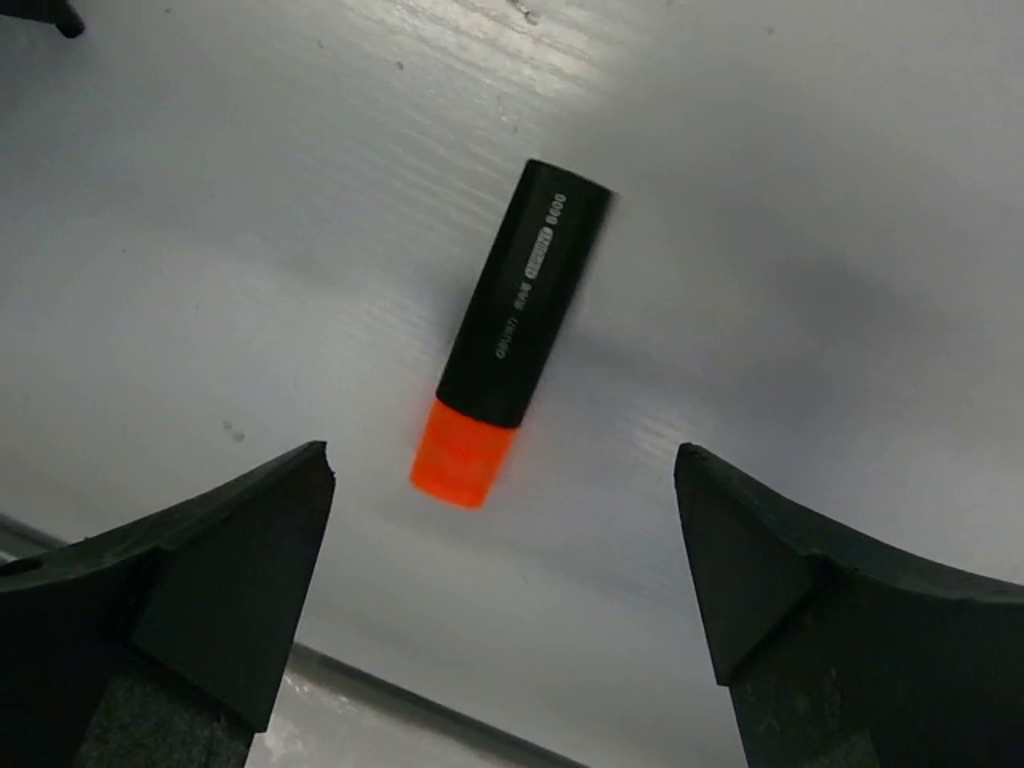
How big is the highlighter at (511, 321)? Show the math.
True size ≈ 10.4 cm
Endpoints: (440, 499), (572, 173)
Apparent size = √((572 − 440)² + (499 − 173)²) = 352 px
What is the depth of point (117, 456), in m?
0.23
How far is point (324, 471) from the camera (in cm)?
14.6
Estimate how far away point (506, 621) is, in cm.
23.1
